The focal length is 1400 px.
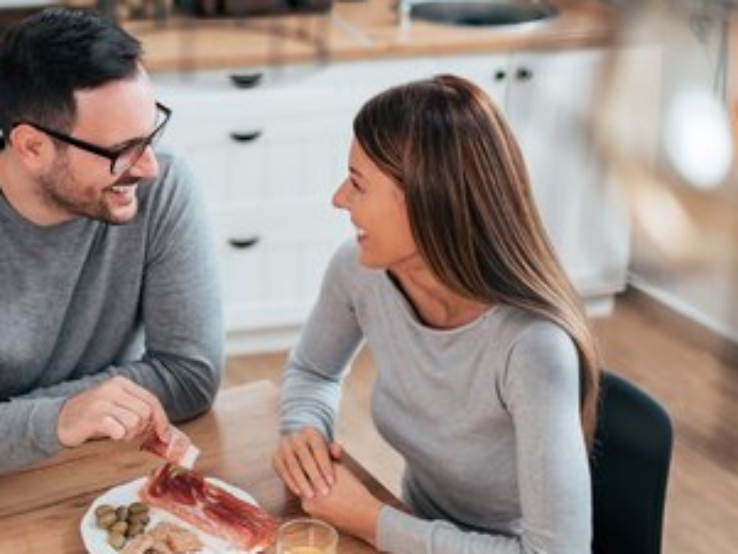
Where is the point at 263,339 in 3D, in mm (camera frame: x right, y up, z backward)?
(-280, -166, -3722)

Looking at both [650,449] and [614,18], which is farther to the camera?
[650,449]

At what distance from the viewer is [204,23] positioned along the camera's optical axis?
3.42ft

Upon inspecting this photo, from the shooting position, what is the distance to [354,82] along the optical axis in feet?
11.4

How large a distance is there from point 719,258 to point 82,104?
1.42m

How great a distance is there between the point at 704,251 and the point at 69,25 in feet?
4.80

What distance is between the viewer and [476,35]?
3.54m

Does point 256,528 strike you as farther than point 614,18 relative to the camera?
Yes

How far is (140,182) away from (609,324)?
2.30 meters

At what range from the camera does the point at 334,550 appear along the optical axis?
1.49 m

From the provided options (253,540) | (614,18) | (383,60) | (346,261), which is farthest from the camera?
(383,60)

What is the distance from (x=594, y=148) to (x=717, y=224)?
0.22 ft

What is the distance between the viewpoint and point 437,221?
1.66m

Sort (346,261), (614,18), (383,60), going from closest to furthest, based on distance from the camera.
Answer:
(614,18)
(346,261)
(383,60)

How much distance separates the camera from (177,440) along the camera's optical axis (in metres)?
1.73

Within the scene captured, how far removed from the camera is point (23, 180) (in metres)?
1.84

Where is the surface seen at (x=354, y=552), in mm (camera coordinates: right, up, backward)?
(-18, -315, -1633)

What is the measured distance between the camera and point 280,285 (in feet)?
11.9

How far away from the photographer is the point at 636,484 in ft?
5.76

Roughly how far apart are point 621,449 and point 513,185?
1.20 ft

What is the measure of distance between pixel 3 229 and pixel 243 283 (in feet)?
5.74

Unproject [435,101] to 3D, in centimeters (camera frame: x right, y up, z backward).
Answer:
(8, 21, -166)

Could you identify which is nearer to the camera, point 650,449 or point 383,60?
point 650,449
